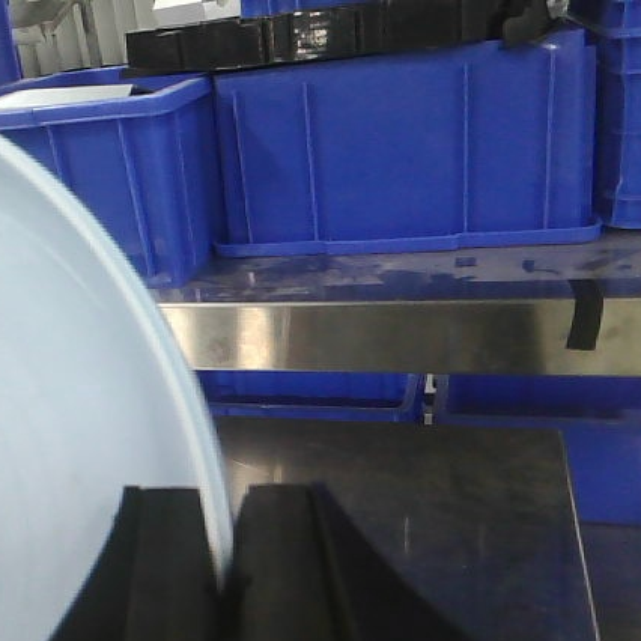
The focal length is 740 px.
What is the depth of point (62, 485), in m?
0.146
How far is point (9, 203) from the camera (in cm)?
14.0
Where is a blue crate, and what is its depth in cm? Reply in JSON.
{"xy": [459, 146], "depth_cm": 65.3}
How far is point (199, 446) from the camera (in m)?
0.114
